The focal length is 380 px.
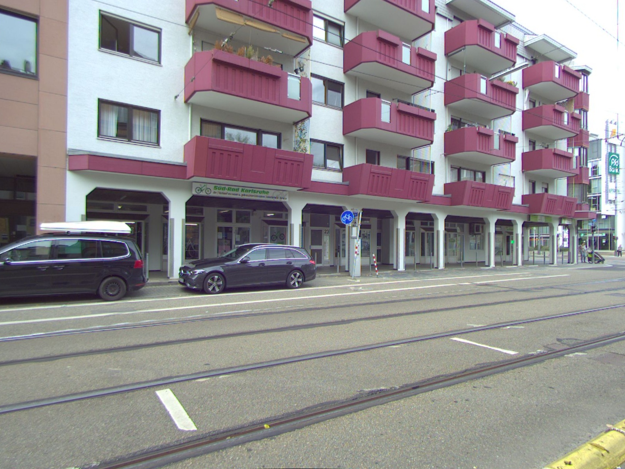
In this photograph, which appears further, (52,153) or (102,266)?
(52,153)

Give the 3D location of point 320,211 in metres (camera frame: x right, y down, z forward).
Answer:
(0.45, -1.25, 22.17)

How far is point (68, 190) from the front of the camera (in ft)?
38.5

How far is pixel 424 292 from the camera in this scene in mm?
11163

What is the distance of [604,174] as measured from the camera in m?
72.6

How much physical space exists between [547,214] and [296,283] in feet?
77.8

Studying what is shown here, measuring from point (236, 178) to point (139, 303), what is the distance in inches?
241

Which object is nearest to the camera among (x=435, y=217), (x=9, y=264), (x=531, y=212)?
(x=9, y=264)

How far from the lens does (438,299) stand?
32.1 feet

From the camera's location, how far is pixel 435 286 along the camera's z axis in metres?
12.6

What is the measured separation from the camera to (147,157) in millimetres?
12593

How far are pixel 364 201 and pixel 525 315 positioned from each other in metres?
11.4

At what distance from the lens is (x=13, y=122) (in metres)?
11.0

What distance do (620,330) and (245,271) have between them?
9.15 m

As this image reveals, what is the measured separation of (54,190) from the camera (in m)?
11.5

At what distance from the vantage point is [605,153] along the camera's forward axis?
72109 mm

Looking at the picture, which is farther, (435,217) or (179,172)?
(435,217)

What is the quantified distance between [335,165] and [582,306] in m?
11.1

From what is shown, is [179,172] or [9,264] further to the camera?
[179,172]

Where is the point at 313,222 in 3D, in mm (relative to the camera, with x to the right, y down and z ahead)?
(46, -655, 21803)

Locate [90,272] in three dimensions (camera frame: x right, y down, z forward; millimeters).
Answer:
(-5800, 947, 9874)

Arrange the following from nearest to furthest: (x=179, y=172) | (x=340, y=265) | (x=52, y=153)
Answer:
1. (x=52, y=153)
2. (x=179, y=172)
3. (x=340, y=265)

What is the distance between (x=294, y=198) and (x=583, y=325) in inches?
451
